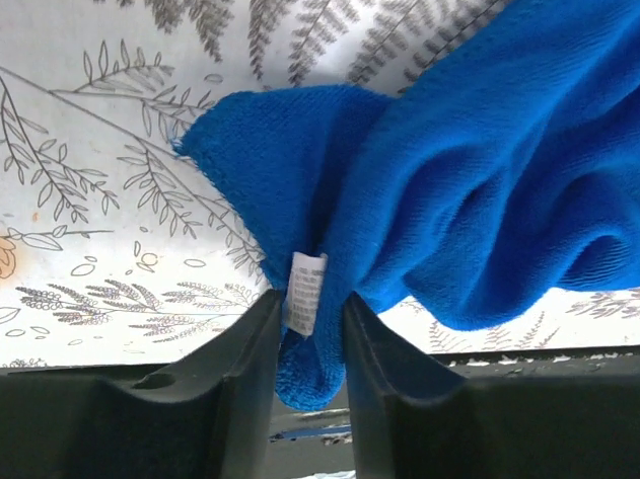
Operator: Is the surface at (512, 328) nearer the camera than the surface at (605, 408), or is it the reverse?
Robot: surface at (605, 408)
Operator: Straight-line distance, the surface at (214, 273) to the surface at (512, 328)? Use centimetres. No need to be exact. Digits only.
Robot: 18
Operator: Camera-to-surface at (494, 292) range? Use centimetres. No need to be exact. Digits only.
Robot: 16
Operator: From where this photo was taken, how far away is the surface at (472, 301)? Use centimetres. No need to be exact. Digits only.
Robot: 15
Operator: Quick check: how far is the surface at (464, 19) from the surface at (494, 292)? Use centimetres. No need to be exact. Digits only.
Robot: 9
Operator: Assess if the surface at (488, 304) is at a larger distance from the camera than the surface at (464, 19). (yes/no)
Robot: yes
